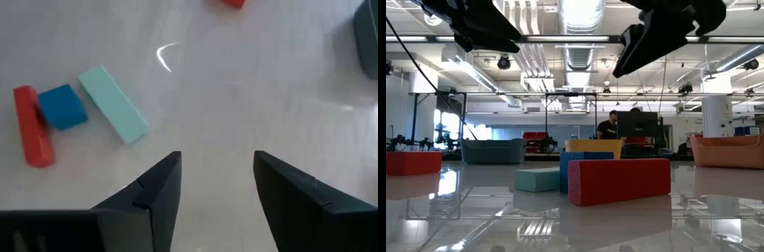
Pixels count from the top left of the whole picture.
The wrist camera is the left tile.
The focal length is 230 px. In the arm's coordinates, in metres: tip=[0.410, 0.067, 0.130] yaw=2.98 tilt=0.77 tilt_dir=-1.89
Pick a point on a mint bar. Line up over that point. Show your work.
Mint bar: pixel (112, 103)
Going straight down, the gripper lands at: (192, 192)
Offset right in the picture ≈ -0.087 m
Offset up in the picture ≈ 0.083 m
Picture right, in the arm's axes = (cos(yaw), sin(yaw)) = (cos(2.98), sin(2.98)) = (-0.987, 0.161)
Picture up, in the arm's axes = (-sin(yaw), cos(yaw)) = (-0.161, -0.987)
Move = offset right · picture right + offset up · picture up = -0.087 · (-0.987, 0.161) + 0.083 · (-0.161, -0.987) = (0.073, -0.096) m
New position = tip + move = (0.410, 0.067) + (0.073, -0.096) = (0.483, -0.029) m
Length of the move = √(0.073² + (-0.096)²) = 0.121 m
Already lined up (within 0.02 m)? 0.121 ≥ 0.02, so no
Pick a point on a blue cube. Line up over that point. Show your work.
Blue cube: pixel (61, 106)
Going straight down, the gripper lands at: (192, 192)
Offset right in the picture ≈ -0.126 m
Offset up in the picture ≈ 0.070 m
Picture right, in the arm's axes = (cos(yaw), sin(yaw)) = (cos(2.98), sin(2.98)) = (-0.987, 0.161)
Picture up, in the arm's axes = (-sin(yaw), cos(yaw)) = (-0.161, -0.987)
Move = offset right · picture right + offset up · picture up = -0.126 · (-0.987, 0.161) + 0.070 · (-0.161, -0.987) = (0.113, -0.089) m
New position = tip + move = (0.410, 0.067) + (0.113, -0.089) = (0.523, -0.022) m
Length of the move = √(0.113² + (-0.089)²) = 0.144 m
Already lined up (within 0.02 m)? 0.144 ≥ 0.02, so no
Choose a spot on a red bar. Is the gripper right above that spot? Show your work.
Red bar: pixel (33, 126)
Going straight down, the gripper lands at: (192, 192)
Offset right in the picture ≈ -0.148 m
Offset up in the picture ≈ 0.049 m
Picture right, in the arm's axes = (cos(yaw), sin(yaw)) = (cos(2.98), sin(2.98)) = (-0.987, 0.161)
Picture up, in the arm's axes = (-sin(yaw), cos(yaw)) = (-0.161, -0.987)
Move = offset right · picture right + offset up · picture up = -0.148 · (-0.987, 0.161) + 0.049 · (-0.161, -0.987) = (0.138, -0.072) m
New position = tip + move = (0.410, 0.067) + (0.138, -0.072) = (0.548, -0.005) m
Length of the move = √(0.138² + (-0.072)²) = 0.156 m
Lined up (within 0.02 m)? 0.156 ≥ 0.02, so no
